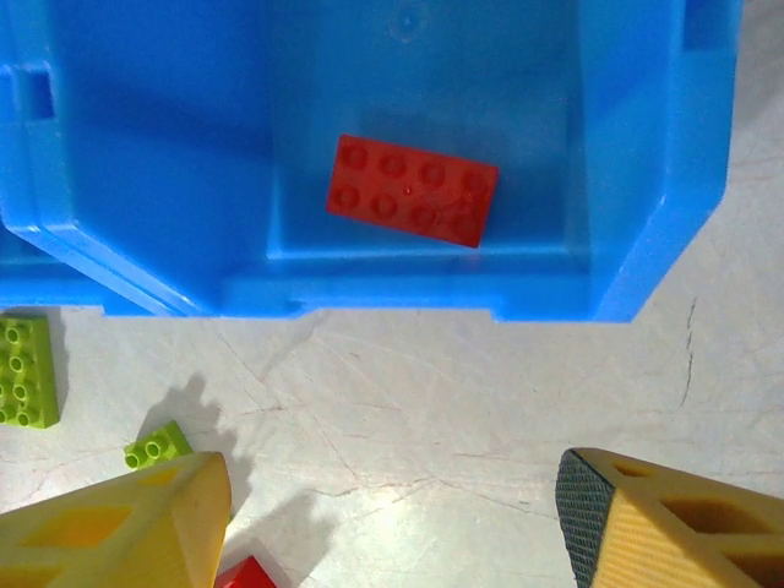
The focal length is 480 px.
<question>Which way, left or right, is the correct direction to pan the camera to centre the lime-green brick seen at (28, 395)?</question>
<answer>left</answer>
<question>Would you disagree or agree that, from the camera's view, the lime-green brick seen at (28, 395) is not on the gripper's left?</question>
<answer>disagree</answer>
